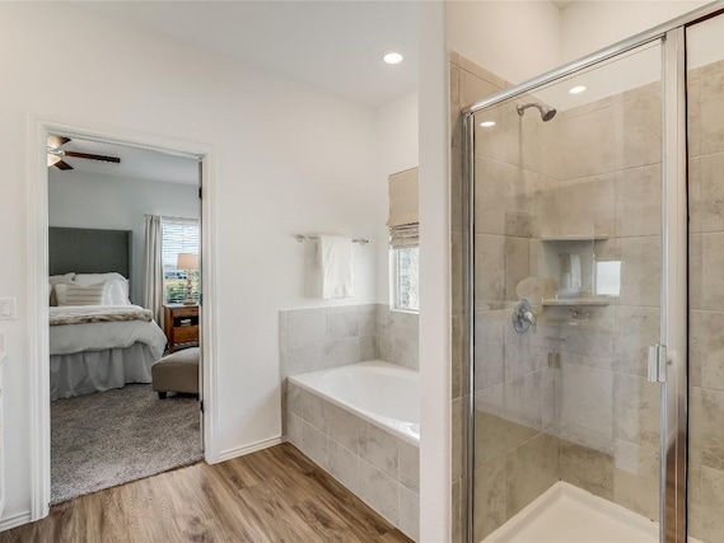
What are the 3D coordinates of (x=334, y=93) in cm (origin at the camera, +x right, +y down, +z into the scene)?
(-22, -144, 325)

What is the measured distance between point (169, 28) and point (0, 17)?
78 centimetres

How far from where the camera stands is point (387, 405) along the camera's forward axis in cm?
304

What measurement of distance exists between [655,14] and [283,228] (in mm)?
2459

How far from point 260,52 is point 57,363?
353 cm

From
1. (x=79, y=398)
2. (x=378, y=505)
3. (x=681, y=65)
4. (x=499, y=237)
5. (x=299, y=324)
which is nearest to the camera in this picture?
(x=681, y=65)

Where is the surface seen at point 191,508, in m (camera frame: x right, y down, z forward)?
(-0.92, 1.29, 2.22)

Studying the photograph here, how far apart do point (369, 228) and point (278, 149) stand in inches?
39.5

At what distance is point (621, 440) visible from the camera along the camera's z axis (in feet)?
5.92

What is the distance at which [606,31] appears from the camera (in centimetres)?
201

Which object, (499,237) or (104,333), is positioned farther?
(104,333)

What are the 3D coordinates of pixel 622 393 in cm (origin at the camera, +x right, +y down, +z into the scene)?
(117, 55, 177)

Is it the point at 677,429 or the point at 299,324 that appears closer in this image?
the point at 677,429

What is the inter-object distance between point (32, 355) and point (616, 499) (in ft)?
9.69

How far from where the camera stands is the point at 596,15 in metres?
2.05

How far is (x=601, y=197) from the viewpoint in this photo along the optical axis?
1758 mm

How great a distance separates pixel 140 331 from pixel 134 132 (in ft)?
9.11

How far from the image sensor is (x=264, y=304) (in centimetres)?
294

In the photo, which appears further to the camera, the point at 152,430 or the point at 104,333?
the point at 104,333

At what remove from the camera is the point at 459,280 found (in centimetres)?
155

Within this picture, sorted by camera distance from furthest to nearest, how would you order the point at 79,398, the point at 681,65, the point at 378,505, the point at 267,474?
the point at 79,398 > the point at 267,474 > the point at 378,505 > the point at 681,65

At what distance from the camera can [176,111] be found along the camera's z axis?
2577 mm

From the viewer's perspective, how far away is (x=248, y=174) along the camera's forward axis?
2859 mm
